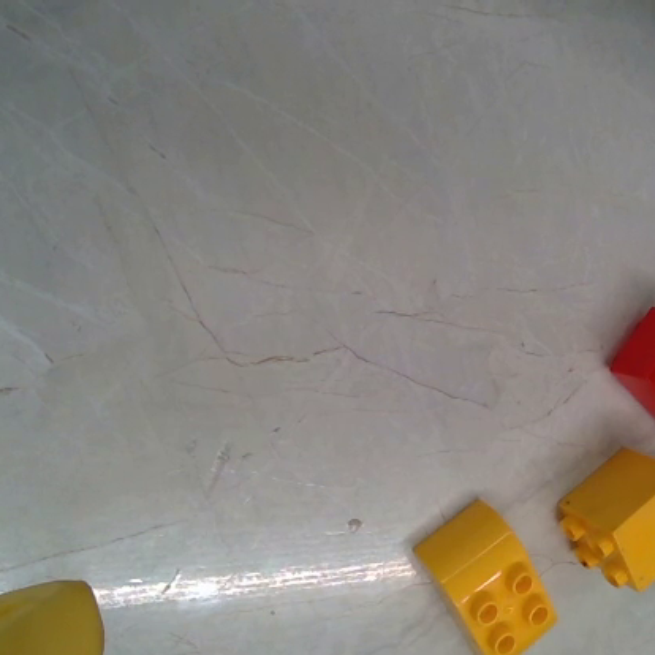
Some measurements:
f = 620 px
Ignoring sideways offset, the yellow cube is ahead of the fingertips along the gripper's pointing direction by 11.0cm.
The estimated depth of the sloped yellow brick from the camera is 21.3cm.
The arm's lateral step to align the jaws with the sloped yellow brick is 2.8cm right.
